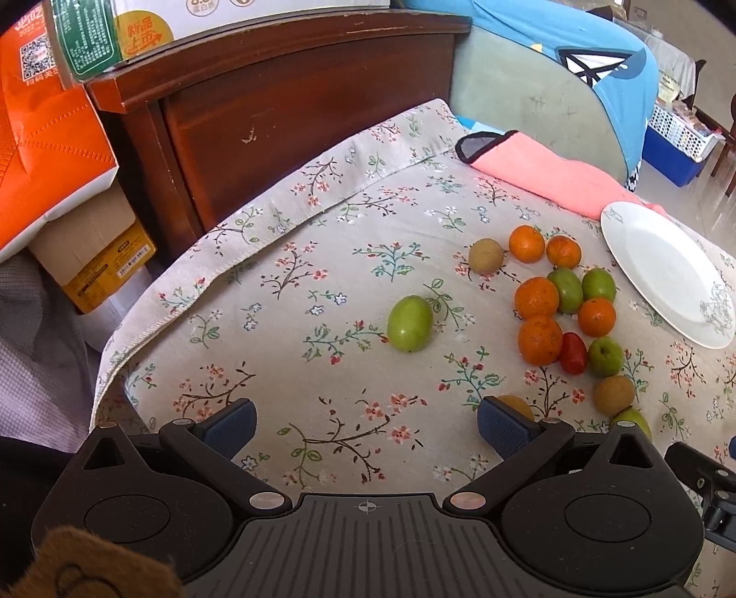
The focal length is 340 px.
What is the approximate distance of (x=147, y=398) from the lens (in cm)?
19.2

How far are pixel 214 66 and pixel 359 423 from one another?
0.258 metres

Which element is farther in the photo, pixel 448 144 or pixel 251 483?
pixel 448 144

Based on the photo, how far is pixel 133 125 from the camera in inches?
8.31

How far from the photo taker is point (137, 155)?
0.247 m

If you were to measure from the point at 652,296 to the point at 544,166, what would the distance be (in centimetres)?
19.0

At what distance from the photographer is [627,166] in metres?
0.371

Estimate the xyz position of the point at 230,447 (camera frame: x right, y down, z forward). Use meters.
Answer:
(-0.051, 0.047, 0.113)

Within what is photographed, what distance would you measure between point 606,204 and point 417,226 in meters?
0.234

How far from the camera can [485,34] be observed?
36.5 centimetres

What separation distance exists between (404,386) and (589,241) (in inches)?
9.79

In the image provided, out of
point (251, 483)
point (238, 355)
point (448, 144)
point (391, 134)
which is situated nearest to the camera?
point (251, 483)

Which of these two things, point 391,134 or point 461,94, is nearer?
point 391,134

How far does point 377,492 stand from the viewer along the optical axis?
16.5 cm

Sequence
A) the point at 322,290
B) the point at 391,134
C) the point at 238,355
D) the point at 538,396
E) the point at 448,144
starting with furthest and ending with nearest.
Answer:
the point at 448,144 > the point at 391,134 > the point at 322,290 > the point at 238,355 > the point at 538,396

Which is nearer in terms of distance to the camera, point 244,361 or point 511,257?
point 244,361

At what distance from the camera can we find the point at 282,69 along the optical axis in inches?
9.04

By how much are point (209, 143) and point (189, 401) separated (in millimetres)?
196

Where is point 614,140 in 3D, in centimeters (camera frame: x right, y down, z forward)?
(35.4, -25.6, 35.3)

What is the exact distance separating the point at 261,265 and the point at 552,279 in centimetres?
22.7

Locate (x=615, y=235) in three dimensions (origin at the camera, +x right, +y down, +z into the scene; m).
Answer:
(0.249, -0.084, 0.275)

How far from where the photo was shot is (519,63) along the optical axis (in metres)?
0.369

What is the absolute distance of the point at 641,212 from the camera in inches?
12.05
